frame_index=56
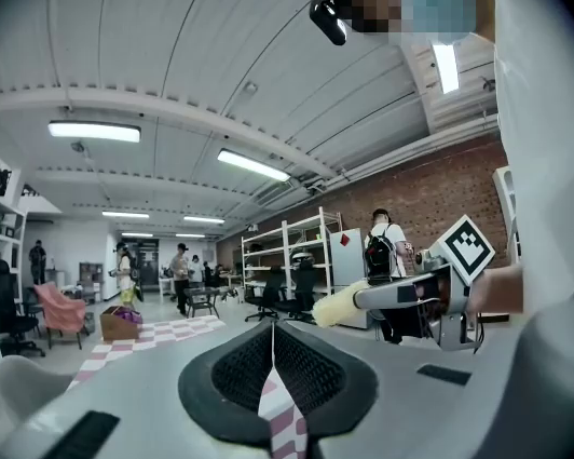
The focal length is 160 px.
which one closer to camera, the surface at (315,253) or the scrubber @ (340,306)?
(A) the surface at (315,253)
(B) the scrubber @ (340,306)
(B) the scrubber @ (340,306)
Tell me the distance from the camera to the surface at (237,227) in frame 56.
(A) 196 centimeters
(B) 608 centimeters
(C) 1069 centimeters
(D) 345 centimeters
(B) 608 centimeters
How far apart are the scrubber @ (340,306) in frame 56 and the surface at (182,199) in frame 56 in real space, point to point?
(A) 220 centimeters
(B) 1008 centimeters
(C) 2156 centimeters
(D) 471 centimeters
(D) 471 centimeters
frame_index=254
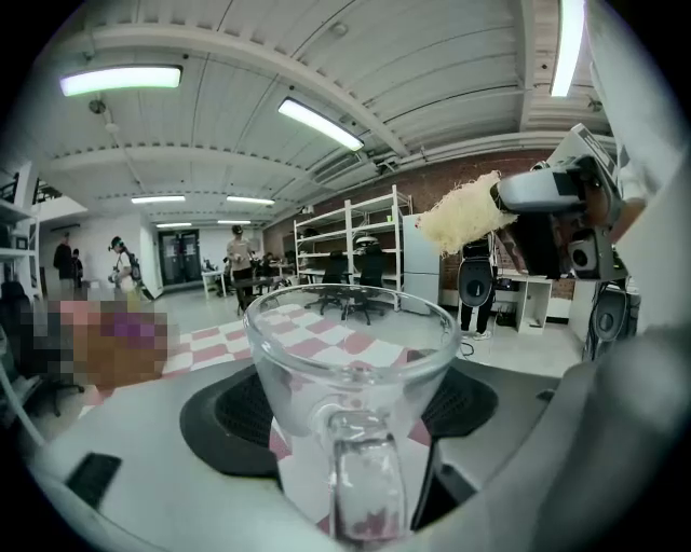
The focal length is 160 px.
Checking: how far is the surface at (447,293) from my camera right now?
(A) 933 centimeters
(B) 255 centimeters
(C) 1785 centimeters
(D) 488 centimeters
(B) 255 centimeters
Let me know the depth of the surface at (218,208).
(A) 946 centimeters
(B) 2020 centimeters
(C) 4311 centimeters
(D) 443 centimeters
(D) 443 centimeters
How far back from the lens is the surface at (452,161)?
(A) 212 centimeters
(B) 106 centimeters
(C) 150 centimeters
(A) 212 centimeters
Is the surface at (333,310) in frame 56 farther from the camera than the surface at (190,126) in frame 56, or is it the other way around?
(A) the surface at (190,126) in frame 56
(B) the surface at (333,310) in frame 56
(A) the surface at (190,126) in frame 56
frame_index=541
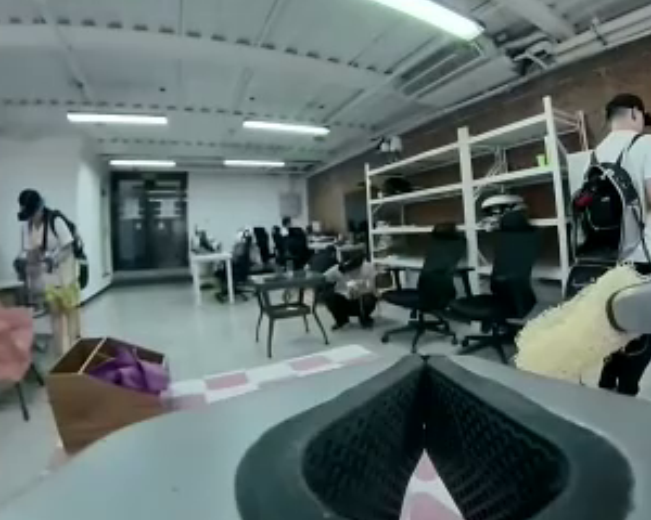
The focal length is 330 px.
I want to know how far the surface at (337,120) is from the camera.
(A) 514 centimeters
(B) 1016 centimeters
(A) 514 centimeters
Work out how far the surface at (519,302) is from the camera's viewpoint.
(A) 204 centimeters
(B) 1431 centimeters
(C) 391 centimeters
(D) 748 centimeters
(A) 204 centimeters
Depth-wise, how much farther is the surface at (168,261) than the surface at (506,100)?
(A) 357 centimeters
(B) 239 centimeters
(A) 357 centimeters
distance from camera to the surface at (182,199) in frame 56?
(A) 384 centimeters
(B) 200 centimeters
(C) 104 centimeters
(A) 384 centimeters
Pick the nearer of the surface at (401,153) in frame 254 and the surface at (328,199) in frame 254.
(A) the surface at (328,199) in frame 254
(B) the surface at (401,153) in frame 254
(B) the surface at (401,153) in frame 254
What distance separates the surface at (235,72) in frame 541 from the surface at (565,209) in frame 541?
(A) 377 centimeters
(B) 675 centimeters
(A) 377 centimeters
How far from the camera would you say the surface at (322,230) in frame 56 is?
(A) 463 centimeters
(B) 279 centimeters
(B) 279 centimeters
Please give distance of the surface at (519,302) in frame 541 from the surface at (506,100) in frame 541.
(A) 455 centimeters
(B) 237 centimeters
(B) 237 centimeters
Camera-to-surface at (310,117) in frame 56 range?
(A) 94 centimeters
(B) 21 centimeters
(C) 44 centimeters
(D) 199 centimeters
(D) 199 centimeters
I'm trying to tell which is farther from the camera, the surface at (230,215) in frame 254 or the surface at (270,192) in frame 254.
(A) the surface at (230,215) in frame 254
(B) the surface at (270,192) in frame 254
(A) the surface at (230,215) in frame 254
